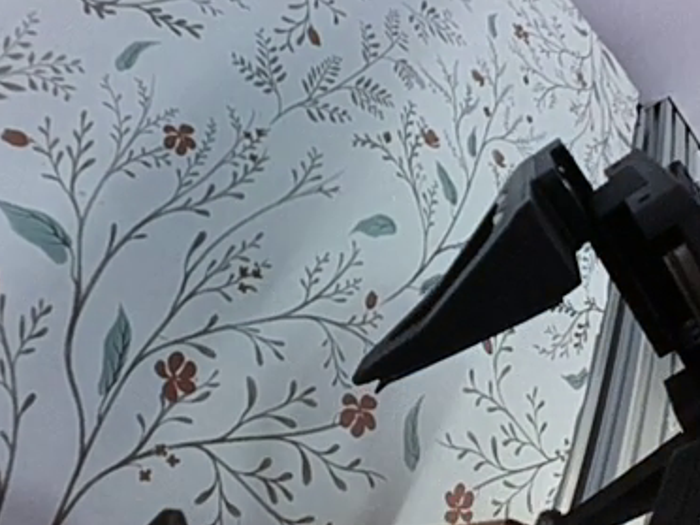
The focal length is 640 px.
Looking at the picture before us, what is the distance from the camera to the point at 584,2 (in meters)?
0.590

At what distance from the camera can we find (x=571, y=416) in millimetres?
321

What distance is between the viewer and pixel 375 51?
321 mm

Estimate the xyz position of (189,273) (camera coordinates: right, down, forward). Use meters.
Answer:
(-0.055, 0.004, 0.214)

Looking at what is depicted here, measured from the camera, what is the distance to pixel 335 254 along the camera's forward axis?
25.9 centimetres

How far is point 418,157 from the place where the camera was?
313 millimetres

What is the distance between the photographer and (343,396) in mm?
237

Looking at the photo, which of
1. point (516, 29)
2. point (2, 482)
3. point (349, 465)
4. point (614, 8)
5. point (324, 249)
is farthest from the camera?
point (614, 8)

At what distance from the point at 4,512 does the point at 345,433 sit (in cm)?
12.3

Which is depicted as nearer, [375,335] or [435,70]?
[375,335]

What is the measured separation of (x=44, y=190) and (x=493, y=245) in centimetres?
14.2

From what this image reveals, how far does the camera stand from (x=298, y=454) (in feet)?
0.713

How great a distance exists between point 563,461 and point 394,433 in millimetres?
114

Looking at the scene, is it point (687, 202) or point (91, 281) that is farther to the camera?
point (91, 281)

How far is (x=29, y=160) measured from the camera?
189mm

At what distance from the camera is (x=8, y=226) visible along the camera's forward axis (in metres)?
0.179

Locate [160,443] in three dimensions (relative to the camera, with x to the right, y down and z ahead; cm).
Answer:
(-5.8, 5.6, 18.9)

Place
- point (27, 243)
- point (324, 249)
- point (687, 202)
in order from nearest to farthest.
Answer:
point (687, 202), point (27, 243), point (324, 249)

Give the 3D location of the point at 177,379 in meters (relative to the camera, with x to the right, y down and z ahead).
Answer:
(-0.055, 0.038, 0.199)

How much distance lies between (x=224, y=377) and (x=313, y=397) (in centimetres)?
3.6

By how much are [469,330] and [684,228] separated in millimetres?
55

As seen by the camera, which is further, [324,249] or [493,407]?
[493,407]

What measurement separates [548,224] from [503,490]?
0.183 metres
